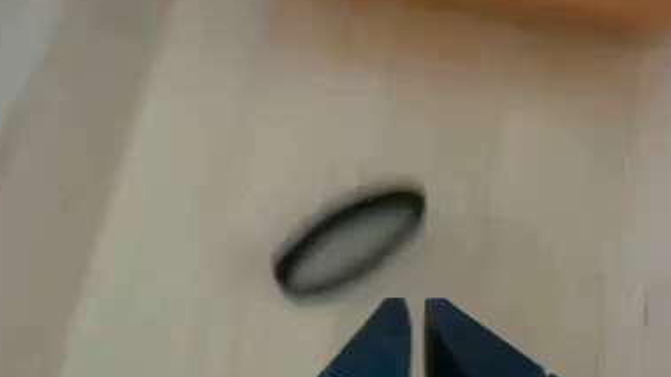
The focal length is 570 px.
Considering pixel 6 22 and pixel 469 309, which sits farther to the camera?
pixel 6 22

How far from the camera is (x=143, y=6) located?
24.0 cm

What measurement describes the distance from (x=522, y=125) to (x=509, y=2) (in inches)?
1.85

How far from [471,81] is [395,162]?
0.145 ft

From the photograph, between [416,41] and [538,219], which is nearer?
[538,219]

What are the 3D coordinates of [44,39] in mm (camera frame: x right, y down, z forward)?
(-119, -60, 238)

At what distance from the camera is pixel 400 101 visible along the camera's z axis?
222 millimetres

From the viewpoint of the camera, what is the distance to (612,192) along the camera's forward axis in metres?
0.207

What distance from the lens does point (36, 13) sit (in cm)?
24.1

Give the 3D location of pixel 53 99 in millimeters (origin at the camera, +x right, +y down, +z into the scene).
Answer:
(-112, -35, 230)

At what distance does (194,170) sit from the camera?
218 mm

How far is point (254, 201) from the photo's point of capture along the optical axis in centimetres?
21.3

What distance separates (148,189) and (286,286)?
0.212ft

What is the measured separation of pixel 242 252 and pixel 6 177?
0.321 feet

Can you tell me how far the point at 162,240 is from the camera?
0.211m

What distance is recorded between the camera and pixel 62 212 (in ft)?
0.708

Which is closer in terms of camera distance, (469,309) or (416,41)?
(469,309)

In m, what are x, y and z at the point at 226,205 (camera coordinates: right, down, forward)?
(-0.041, 0.006, 0.213)

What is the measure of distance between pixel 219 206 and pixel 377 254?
0.061 m

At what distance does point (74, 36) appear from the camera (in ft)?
0.779

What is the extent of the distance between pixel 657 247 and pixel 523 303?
0.053m
